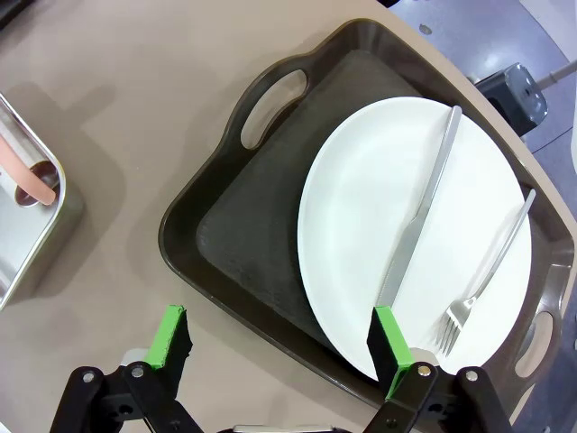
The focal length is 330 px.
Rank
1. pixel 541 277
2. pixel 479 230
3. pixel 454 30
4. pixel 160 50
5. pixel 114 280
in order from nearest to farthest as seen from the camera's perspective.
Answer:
pixel 114 280 → pixel 160 50 → pixel 479 230 → pixel 541 277 → pixel 454 30

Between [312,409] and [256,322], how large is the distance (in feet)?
0.31

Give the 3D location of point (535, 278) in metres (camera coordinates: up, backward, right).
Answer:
(-0.066, -0.310, 0.296)

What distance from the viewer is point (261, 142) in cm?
25.7

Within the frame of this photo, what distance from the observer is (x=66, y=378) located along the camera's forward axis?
0.658ft

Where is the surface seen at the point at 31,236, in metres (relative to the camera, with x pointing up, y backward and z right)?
(-0.011, -0.208, -0.211)

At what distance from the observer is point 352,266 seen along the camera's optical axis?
251 mm

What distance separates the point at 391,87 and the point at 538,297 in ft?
0.99

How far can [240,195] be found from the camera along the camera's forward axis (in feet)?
0.82

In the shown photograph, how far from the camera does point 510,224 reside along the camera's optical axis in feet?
0.94

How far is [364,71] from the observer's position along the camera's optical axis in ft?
0.94

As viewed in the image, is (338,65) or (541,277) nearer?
(338,65)

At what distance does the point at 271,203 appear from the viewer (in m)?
0.25

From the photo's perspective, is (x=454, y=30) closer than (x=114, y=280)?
No

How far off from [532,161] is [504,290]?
0.18 m

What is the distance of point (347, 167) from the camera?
0.26 m

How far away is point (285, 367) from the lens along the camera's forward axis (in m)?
0.24

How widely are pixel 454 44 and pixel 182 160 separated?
1624 millimetres

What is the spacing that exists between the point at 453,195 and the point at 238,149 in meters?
0.20

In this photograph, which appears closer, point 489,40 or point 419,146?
point 419,146

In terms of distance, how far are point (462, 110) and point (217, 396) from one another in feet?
1.14

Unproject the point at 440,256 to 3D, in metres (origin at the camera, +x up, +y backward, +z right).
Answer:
(-0.030, -0.270, 0.135)

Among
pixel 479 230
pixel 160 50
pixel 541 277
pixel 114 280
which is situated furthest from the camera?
pixel 541 277
